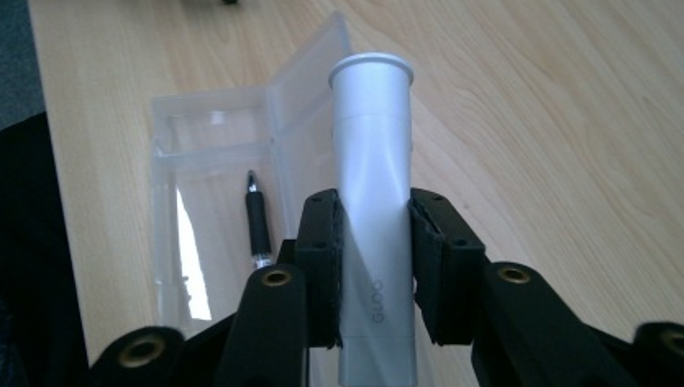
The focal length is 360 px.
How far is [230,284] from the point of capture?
204 millimetres

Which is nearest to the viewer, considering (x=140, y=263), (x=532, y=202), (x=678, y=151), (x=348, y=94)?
(x=348, y=94)

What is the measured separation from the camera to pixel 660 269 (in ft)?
0.749

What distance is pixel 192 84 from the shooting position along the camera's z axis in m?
0.250

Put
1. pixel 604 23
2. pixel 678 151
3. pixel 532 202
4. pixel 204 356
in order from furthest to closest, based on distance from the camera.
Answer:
pixel 604 23, pixel 678 151, pixel 532 202, pixel 204 356

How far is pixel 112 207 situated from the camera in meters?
0.215

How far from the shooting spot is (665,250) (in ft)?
0.766

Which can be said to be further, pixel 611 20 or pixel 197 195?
pixel 611 20

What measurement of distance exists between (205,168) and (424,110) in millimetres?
156

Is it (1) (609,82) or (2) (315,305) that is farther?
(1) (609,82)

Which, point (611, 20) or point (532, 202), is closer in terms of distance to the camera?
point (532, 202)

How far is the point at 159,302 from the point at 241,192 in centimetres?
7.7

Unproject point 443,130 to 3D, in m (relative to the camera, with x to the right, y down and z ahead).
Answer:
(0.072, -0.045, 0.253)

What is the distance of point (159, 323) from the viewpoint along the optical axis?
19.4cm

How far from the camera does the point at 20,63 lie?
0.953m

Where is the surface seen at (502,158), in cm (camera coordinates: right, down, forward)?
(11.3, -2.5, 24.8)

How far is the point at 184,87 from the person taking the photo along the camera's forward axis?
0.249 metres

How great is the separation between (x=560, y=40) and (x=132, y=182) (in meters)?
0.342

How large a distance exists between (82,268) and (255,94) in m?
0.149

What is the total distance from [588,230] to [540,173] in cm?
4.8

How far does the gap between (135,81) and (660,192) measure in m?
0.377

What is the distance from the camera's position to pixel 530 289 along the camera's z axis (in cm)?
6.2

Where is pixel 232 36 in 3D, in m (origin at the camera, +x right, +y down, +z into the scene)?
(-0.083, -0.118, 0.268)
